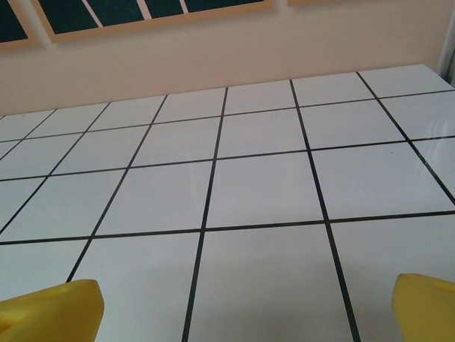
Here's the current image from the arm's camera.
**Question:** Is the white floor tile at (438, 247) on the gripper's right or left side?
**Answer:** right

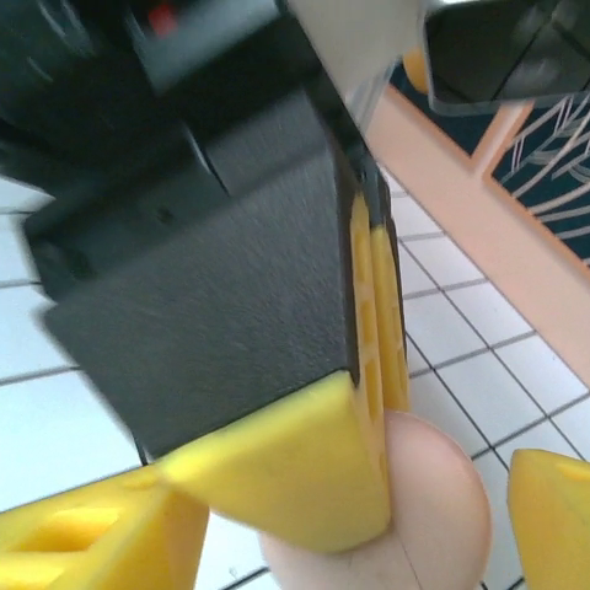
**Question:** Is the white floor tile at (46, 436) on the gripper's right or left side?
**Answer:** left

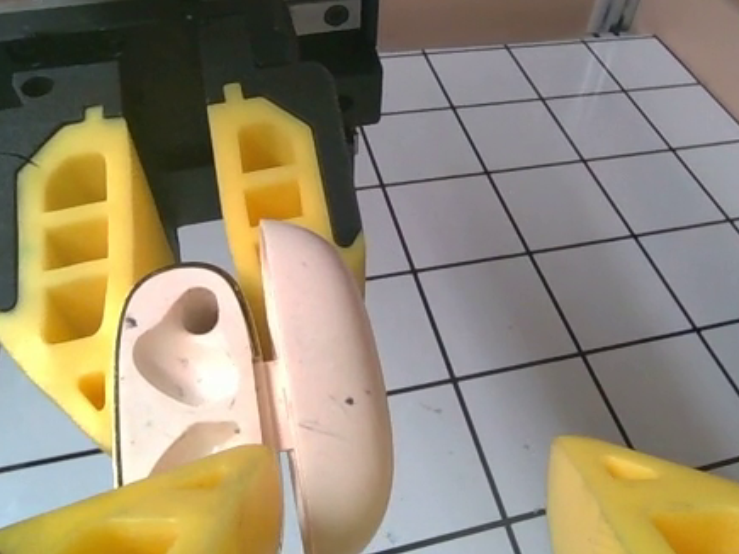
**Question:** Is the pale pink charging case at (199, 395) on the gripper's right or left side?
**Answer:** left

